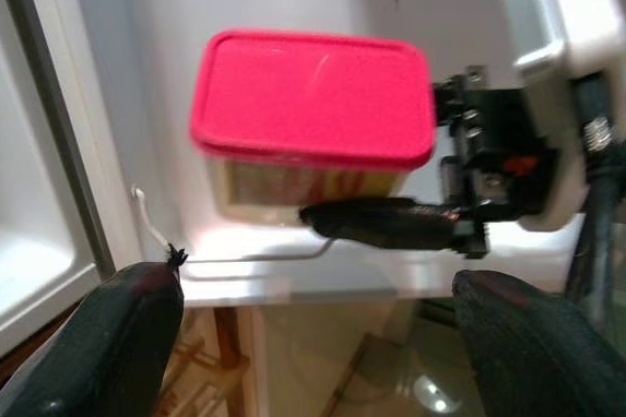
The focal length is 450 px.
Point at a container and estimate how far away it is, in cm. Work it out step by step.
Position in the image: (311, 99)
Edge pixels: (189, 124), (434, 137)
Span in pixels = sqrt((434 - 189)^2 + (137 - 124)^2) = 245 px
Actual span ≈ 9.3 cm
Distance = focal length * actual span / span in pixels = 450 * 9.3 / 245 = 17.1 cm
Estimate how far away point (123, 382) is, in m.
0.067
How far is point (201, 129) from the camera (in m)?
0.171
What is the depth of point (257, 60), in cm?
17.9
